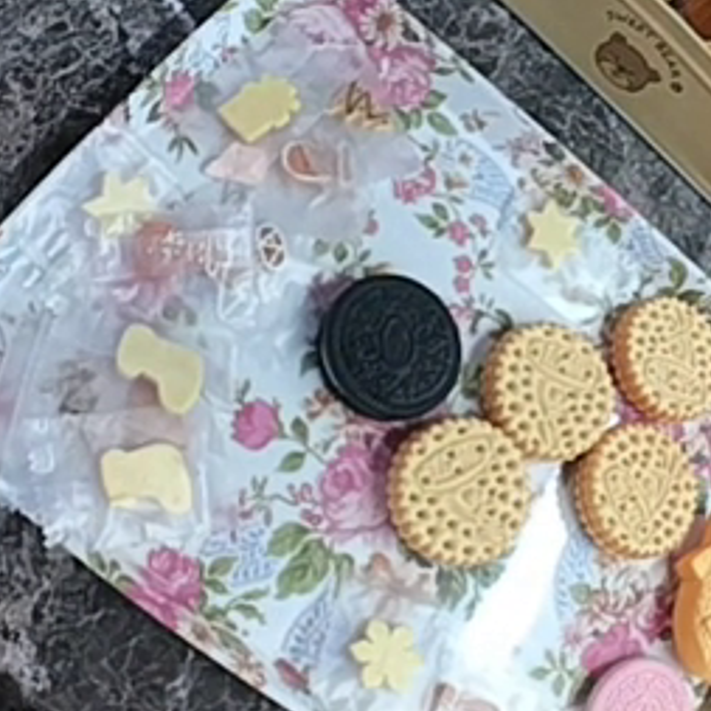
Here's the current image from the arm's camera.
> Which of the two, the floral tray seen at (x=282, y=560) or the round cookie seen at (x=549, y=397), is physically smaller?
the round cookie
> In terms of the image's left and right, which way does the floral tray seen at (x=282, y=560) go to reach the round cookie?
right
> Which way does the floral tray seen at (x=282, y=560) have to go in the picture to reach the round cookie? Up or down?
up
